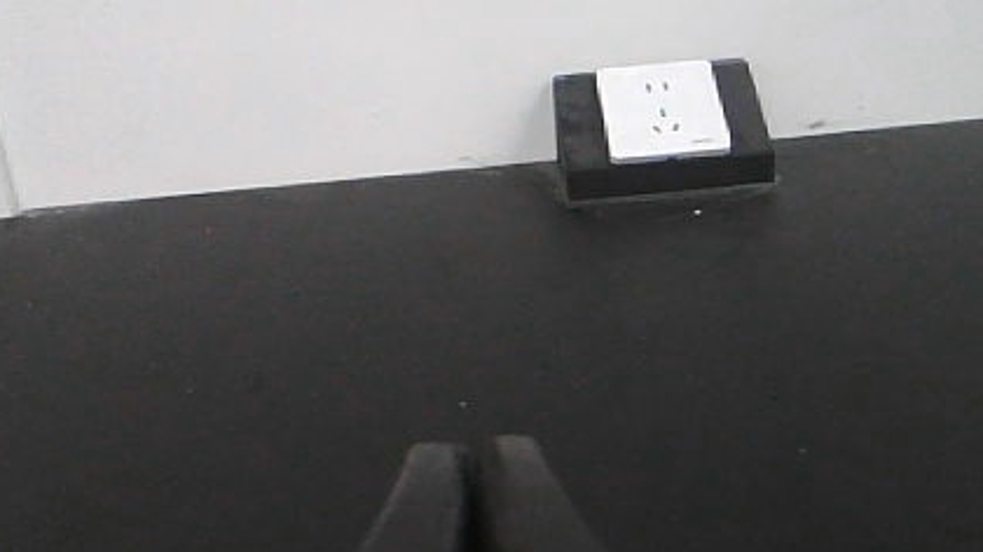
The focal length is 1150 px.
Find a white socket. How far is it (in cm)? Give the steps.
Location: (663, 113)
Edge pixels: (602, 117), (721, 105)
Apparent size = √((721 - 602)² + (117 - 105)²) = 120 px
Actual size ≈ 8.5 cm
Depth = focal length · actual size / apparent size = 1150 · 8.5 / 120 = 81.5 cm
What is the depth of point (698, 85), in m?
0.828
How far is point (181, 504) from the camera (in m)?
0.518
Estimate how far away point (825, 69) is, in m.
0.869
